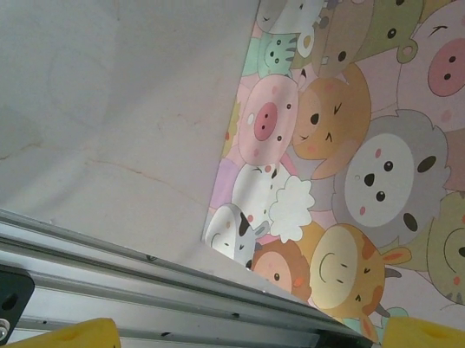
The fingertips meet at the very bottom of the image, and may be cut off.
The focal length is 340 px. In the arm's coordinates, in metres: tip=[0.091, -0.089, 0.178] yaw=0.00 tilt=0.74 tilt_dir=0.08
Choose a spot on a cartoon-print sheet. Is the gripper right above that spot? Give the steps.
Cartoon-print sheet: pixel (369, 186)
Spot straight below the gripper: (65, 188)
Offset right in the image: about 0.119 m
Offset up in the image: about 0.005 m
Image right, in the arm's axes = (cos(yaw), sin(yaw)) = (cos(0.00), sin(0.00)) = (1.000, 0.000)
Image up, in the arm's axes = (-sin(yaw), cos(yaw)) = (0.000, 1.000)
Move = offset right * image right + offset up * image up = 0.119 * (1.000, 0.000) + 0.005 * (0.000, 1.000) = (0.119, 0.005) m
Goal = tip + move = (0.091, -0.089) + (0.119, 0.005) = (0.210, -0.084) m
Length of the move = sqrt(0.119^2 + 0.005^2) = 0.119 m
Lined up (within 0.02 m)? 0.119 >= 0.02, so no
